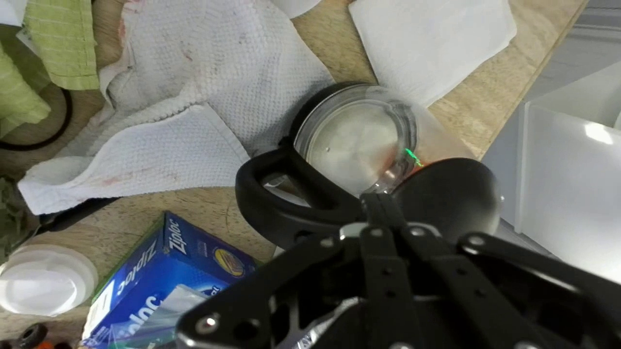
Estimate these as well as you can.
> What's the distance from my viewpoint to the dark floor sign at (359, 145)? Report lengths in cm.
No dark floor sign in this image.
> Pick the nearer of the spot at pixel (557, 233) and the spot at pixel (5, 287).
spot at pixel (5, 287)
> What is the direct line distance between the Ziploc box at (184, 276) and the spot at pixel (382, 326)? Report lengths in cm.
30.7
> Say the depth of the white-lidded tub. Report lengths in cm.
35.9
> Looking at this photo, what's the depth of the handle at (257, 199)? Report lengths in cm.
27.6
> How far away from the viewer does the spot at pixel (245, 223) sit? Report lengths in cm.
42.9
